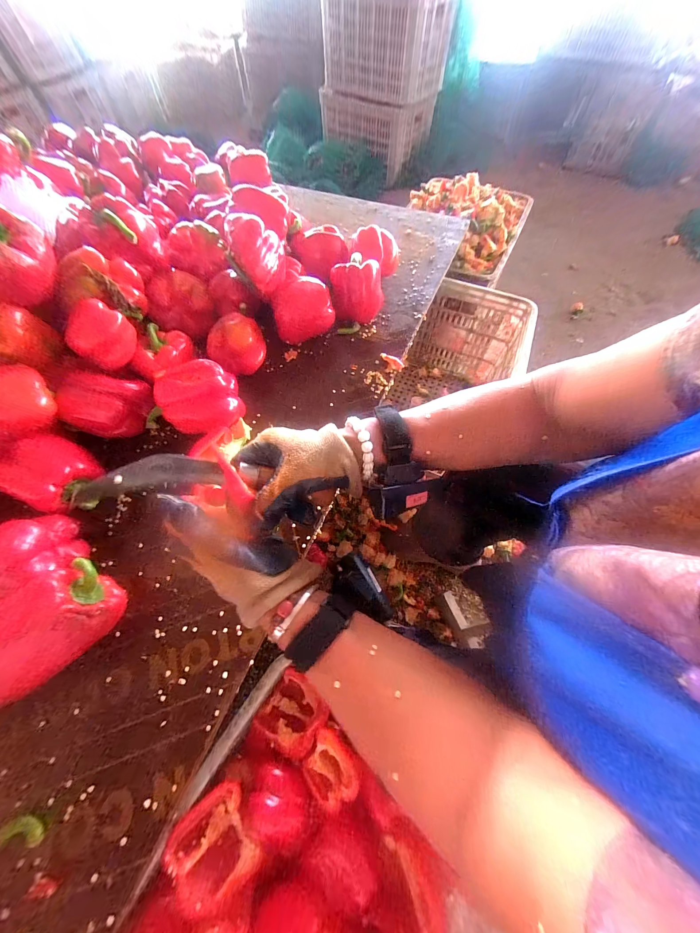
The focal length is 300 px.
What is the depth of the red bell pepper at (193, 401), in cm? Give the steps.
Edges: (154, 403), (243, 403)
Actual size ≈ 12.6 cm
Size in pixels = 243 - 154 = 89 px
Distance = focal length * actual size / size in pixels = 300 * 12.6 / 89 = 42.5 cm
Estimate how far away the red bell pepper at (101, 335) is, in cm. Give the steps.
Edges: (68, 316), (134, 355)
Actual size ≈ 9.9 cm
Size in pixels = sqrt((134 - 68)^2 + (355 - 316)^2) = 77 px
Distance = focal length * actual size / size in pixels = 300 * 9.9 / 77 = 38.6 cm
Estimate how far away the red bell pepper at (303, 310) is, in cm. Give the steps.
Edges: (302, 275), (301, 344)
Actual size ≈ 11.6 cm
Size in pixels = sqrt((302 - 301)^2 + (344 - 275)^2) = 69 px
Distance = focal length * actual size / size in pixels = 300 * 11.6 / 69 = 50.4 cm
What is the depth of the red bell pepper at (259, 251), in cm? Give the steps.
Edges: (226, 218), (282, 279)
Actual size ≈ 12.4 cm
Size in pixels = sqrt((282 - 226)^2 + (279 - 218)^2) = 83 px
Distance = focal length * actual size / size in pixels = 300 * 12.4 / 83 = 44.8 cm
